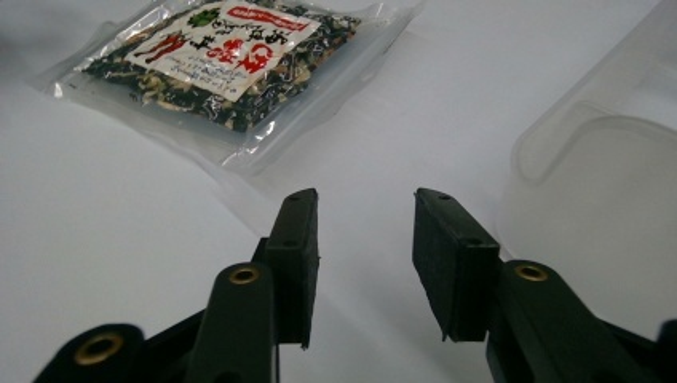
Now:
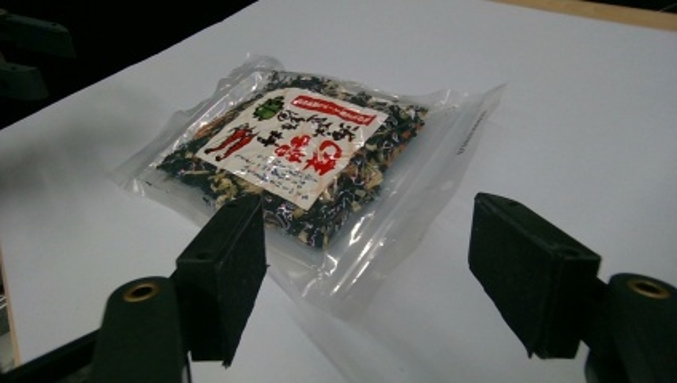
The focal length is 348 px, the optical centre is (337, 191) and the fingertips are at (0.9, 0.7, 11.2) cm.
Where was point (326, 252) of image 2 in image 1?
[249, 134]
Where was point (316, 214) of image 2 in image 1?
[243, 105]
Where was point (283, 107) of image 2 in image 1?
[218, 16]
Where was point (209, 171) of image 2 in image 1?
[139, 72]
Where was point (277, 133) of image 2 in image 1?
[210, 37]
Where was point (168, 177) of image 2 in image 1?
[94, 79]
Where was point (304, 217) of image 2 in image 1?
[231, 108]
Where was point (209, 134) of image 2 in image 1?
[140, 41]
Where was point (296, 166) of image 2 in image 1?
[227, 66]
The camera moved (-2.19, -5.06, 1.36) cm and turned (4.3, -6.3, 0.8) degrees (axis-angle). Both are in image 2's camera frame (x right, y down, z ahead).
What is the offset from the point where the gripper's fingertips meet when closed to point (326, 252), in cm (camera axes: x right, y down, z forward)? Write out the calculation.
Same point in image 1: (249, 134)
Lens distortion: small
Corrected for the turn = (249, 134) rotated by (-4.3, 6.3, -0.8) degrees = (289, 162)
Shift in y = 162 - 252 = -90 px
Pixels from centre = 162 - 191 = -29 px
Depth = (focal length * move down - pixels from centre * move ahead) / shift = (348 * (-5.06) - (-29) * 1.36) / (-90) = (-1760.88 - (-39.44)) / (-90) = -1721.44 / (-90) = 19.1 cm
Right of the camera = (x - centre x) * depth / focal length = (326 - 337) * 19.1 / 348 = -0.6 cm
Down from the camera = (y - centre y) * depth / focal length = (252 - 191) * 19.1 / 348 = 3.3 cm
Offset = (right, down, depth) - fingertips = (-0.6, 3.3, 19.1) - (0.9, 0.7, 11.2) = (-1.5, 2.6, 7.9) cm
Between the fingers? no
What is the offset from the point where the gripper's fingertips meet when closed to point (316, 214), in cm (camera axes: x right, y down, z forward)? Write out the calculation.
Same point in image 1: (243, 105)
Lens distortion: small
Corrected for the turn = (243, 105) rotated by (-4.3, 6.3, -0.8) degrees = (283, 135)
Shift in y = 135 - 214 = -79 px
Pixels from centre = 135 - 191 = -56 px
Depth = (focal length * move down - pixels from centre * move ahead) / shift = (348 * (-5.06) - (-56) * 1.36) / (-79) = (-1760.88 - (-76.16)) / (-79) = -1684.72 / (-79) = 21.3 cm
Right of the camera = (x - centre x) * depth / focal length = (316 - 337) * 21.3 / 348 = -1.3 cm
Down from the camera = (y - centre y) * depth / focal length = (214 - 191) * 21.3 / 348 = 1.4 cm
Offset = (right, down, depth) - fingertips = (-1.3, 1.4, 21.3) - (0.9, 0.7, 11.2) = (-2.2, 0.7, 10.1) cm
Between the fingers? no
